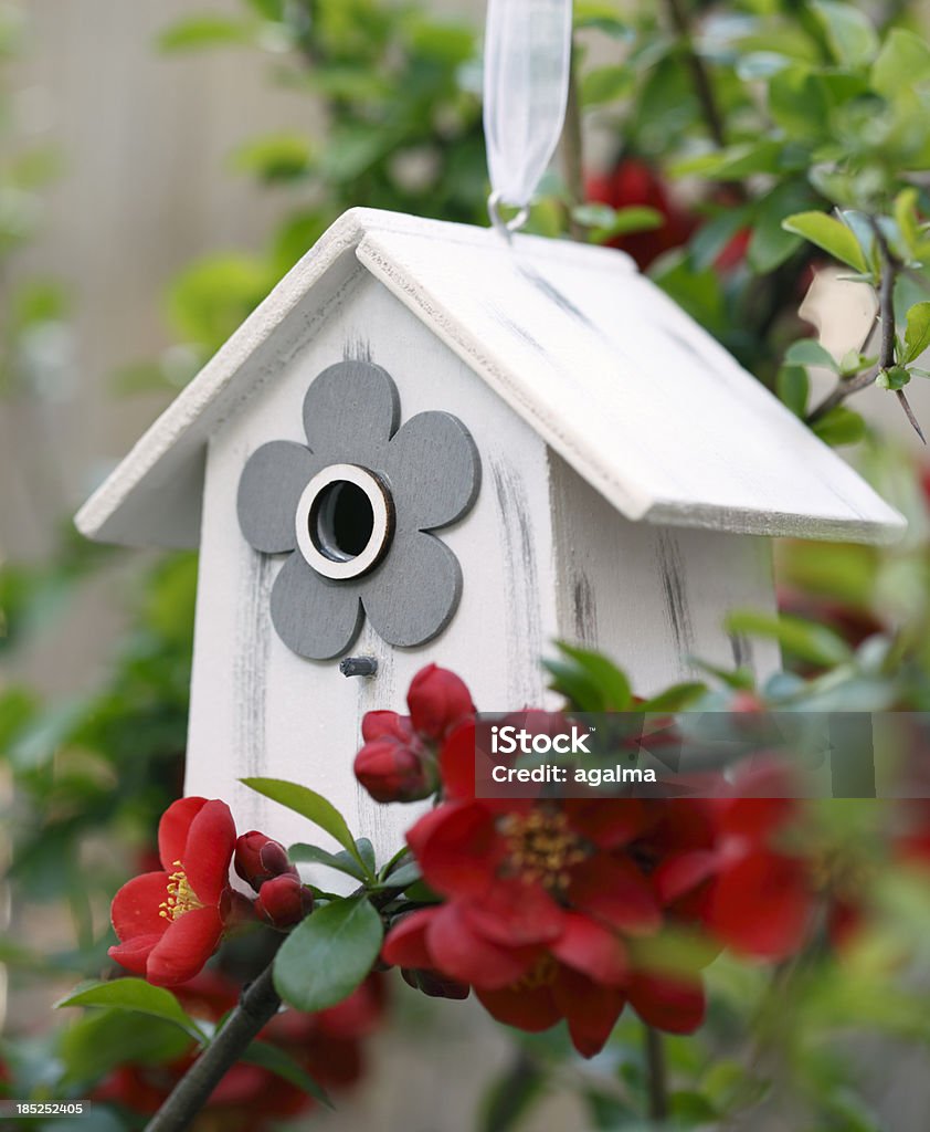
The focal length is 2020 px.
The distance between the lens and the birdhouse at <456, 492> is 15.7 inches.
Measured from the camera, the birdhouse roof at <536, 367> is 15.3 inches away.
The distance from the camera to the spot at pixel <666, 798> comes out to 14.2 inches.
Along the camera's viewing axis, the spot at pixel <644, 710> is 14.1 inches out.
The distance from the camera to the spot at pixel <852, 531> is 16.7 inches.
The depth of the spot at pixel <515, 952> is 13.8 inches.
